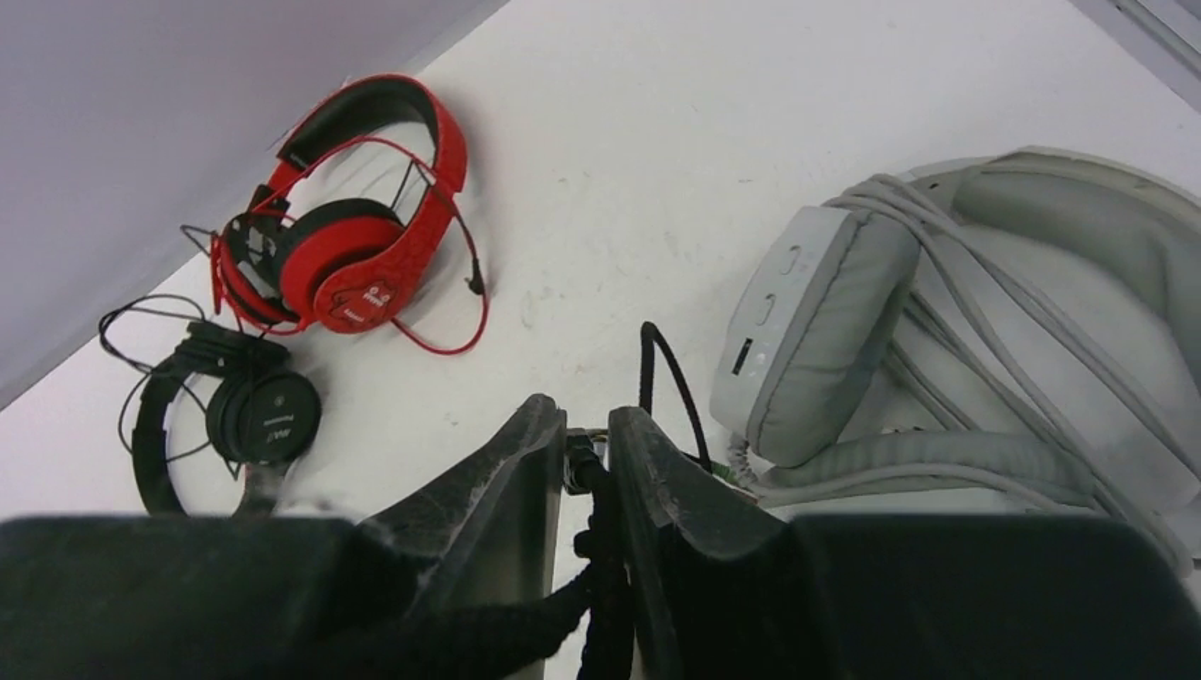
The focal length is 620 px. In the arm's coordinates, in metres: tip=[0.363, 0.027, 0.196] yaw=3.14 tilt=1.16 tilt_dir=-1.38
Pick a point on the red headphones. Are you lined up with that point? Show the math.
Red headphones: at (343, 262)
Where the gripper would land if lowered straight down: (743, 456)
Error right in the picture ≈ -0.221 m
Error up in the picture ≈ 0.119 m
Picture right, in the arm's axes = (cos(yaw), sin(yaw)) = (cos(3.14), sin(3.14)) = (-1.000, 0.002)
Picture up, in the arm's axes = (-sin(yaw), cos(yaw)) = (-0.002, -1.000)
Move = error right · picture right + error up · picture up = -0.221 · (-1.000, 0.002) + 0.119 · (-0.002, -1.000) = (0.221, -0.119) m
Target = tip + move = (0.363, 0.027) + (0.221, -0.119) = (0.584, -0.092) m
Distance to move = √(0.221² + (-0.119)²) = 0.251 m
Lined up (within 0.02 m)? 0.251 ≥ 0.02, so no
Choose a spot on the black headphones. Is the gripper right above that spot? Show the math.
Black headphones: at (264, 404)
Where the gripper would land if lowered straight down: (743, 456)
Error right in the picture ≈ -0.298 m
Error up in the picture ≈ 0.039 m
Picture right, in the arm's axes = (cos(yaw), sin(yaw)) = (cos(3.14), sin(3.14)) = (-1.000, 0.002)
Picture up, in the arm's axes = (-sin(yaw), cos(yaw)) = (-0.002, -1.000)
Move = error right · picture right + error up · picture up = -0.298 · (-1.000, 0.002) + 0.039 · (-0.002, -1.000) = (0.298, -0.040) m
Target = tip + move = (0.363, 0.027) + (0.298, -0.040) = (0.661, -0.013) m
Distance to move = √(0.298² + (-0.040)²) = 0.301 m
Lined up (within 0.02 m)? 0.301 ≥ 0.02, so no
